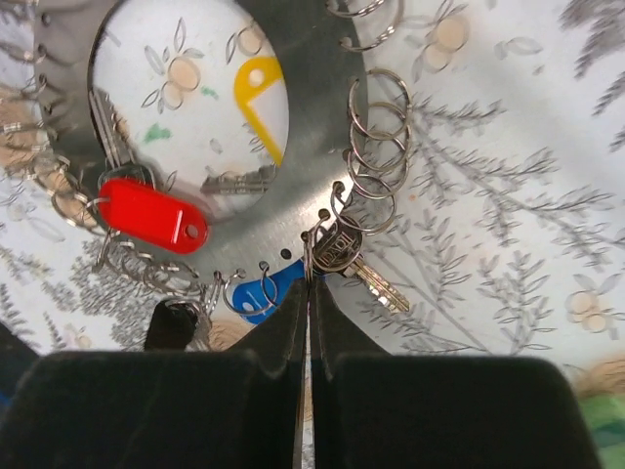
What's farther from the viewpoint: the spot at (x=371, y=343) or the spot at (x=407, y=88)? The spot at (x=407, y=88) is farther.
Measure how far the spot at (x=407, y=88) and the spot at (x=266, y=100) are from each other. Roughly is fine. roughly 50 millimeters
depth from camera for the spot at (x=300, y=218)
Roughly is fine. Depth: 146 millimeters.
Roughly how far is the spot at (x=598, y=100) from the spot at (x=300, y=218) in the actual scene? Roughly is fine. Somewhere around 102 millimeters.
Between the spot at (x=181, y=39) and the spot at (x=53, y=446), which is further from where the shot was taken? The spot at (x=181, y=39), it's more distant.
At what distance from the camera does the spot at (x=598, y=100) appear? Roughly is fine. About 115 millimeters.
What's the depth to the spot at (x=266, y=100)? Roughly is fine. It's about 138 millimeters away.
